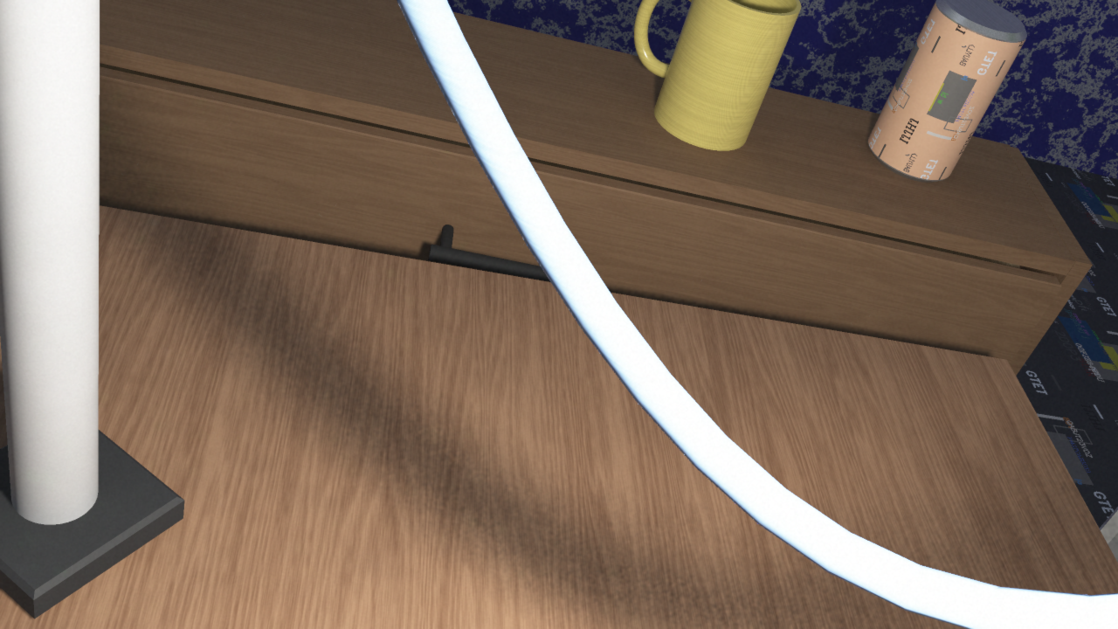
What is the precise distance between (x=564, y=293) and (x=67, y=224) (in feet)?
0.584

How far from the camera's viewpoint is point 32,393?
0.368 meters

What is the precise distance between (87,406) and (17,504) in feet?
0.182

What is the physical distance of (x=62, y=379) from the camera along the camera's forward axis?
0.368 metres

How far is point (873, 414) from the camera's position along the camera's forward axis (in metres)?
0.610

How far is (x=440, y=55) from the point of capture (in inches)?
8.85

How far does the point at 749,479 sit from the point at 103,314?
386mm

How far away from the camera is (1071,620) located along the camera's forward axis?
198 millimetres

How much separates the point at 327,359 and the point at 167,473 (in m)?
0.100

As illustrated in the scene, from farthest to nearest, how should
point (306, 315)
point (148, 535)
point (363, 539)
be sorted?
point (306, 315)
point (363, 539)
point (148, 535)

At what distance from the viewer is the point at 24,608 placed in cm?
39.5

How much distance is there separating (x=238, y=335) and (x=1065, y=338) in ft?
6.137

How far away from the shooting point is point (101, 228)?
1.855 ft

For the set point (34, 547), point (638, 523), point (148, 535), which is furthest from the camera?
point (638, 523)

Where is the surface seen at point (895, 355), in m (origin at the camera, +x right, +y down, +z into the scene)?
(0.198, 0.024, 0.659)

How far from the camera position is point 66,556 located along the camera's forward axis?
401 mm

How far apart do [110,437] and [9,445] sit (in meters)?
0.075

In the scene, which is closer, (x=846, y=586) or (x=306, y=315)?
(x=846, y=586)

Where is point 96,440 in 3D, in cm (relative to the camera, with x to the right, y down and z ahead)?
(-16.6, 4.5, 40.3)

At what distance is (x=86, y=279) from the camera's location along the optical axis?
0.350m

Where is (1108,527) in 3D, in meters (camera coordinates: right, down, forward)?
(0.460, 0.178, 0.939)

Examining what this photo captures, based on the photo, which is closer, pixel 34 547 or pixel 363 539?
pixel 34 547
